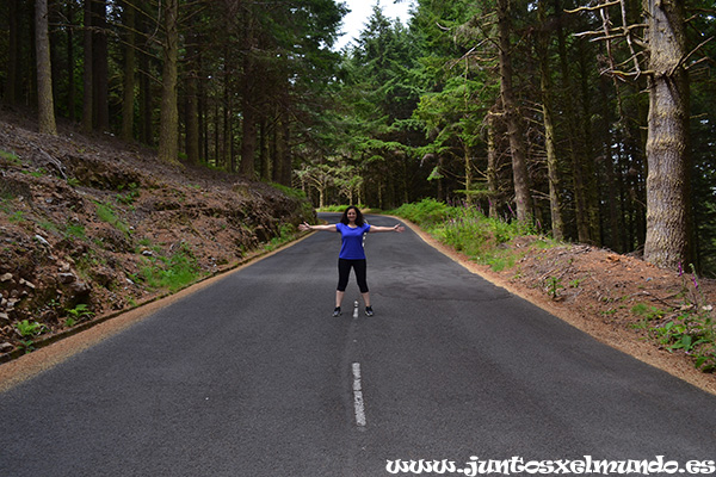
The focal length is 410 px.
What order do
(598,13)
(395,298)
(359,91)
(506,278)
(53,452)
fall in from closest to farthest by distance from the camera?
(53,452)
(395,298)
(506,278)
(598,13)
(359,91)

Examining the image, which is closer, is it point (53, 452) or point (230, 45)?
point (53, 452)

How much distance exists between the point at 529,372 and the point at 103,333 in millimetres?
6184

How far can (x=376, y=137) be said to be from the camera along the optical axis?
40.5m

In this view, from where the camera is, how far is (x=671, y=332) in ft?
19.0

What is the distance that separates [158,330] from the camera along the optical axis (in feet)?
21.4

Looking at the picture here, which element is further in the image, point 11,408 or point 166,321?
point 166,321

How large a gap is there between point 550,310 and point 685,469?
4.82 meters

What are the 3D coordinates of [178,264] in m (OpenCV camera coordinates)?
(-4.75, 0.68, 10.91)

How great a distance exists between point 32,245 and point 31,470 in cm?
517

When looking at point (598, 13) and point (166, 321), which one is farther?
point (598, 13)

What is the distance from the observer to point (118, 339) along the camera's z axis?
240 inches

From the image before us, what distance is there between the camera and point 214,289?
31.6 feet

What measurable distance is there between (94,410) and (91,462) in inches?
36.8

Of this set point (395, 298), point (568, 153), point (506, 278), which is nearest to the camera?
point (395, 298)

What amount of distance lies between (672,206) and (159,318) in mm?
9491

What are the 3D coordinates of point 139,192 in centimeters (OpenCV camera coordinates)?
(-708, -148, 1333)

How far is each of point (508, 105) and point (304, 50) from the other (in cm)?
1497

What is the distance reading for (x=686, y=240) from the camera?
7.62 m

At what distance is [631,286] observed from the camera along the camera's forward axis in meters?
7.27

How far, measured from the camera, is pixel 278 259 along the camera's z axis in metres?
14.9

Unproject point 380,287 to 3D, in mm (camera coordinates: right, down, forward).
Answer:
(529, 1187, 9883)

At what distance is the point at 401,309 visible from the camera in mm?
7832
